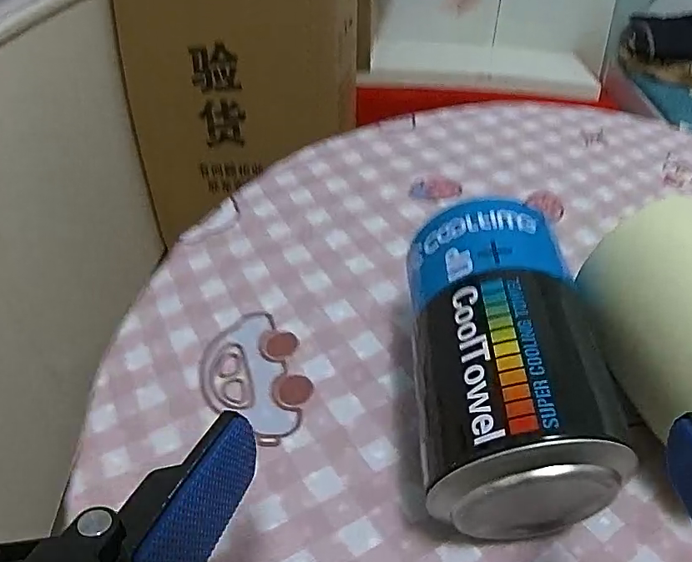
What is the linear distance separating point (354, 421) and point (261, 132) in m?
0.898

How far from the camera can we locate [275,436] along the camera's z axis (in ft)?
0.649

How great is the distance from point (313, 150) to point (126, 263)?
0.885 m

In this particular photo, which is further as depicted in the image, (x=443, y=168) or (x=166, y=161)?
(x=166, y=161)

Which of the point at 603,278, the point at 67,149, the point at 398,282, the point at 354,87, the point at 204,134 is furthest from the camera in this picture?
the point at 354,87

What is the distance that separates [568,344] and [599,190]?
214mm

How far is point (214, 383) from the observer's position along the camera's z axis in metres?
0.218

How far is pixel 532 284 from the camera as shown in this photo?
15.9 cm

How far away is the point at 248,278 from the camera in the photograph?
266 millimetres

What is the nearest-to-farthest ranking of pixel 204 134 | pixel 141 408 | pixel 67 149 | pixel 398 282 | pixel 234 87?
pixel 141 408
pixel 398 282
pixel 67 149
pixel 234 87
pixel 204 134

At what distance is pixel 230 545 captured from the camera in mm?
164

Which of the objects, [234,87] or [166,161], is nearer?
[234,87]

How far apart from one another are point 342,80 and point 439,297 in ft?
3.108

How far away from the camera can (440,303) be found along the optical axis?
16.9cm

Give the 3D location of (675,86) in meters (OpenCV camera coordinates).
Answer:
(0.911, -0.567, 1.171)

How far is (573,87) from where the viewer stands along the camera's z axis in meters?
1.234

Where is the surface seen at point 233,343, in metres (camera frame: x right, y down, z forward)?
(-0.053, 0.028, 0.235)

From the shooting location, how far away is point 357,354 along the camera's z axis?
0.226 meters

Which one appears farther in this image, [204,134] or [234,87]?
[204,134]

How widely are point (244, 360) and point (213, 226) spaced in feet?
0.346

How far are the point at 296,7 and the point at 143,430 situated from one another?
818 mm

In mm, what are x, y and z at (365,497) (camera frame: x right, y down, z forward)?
(4, 78, 176)

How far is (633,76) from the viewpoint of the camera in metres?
1.244
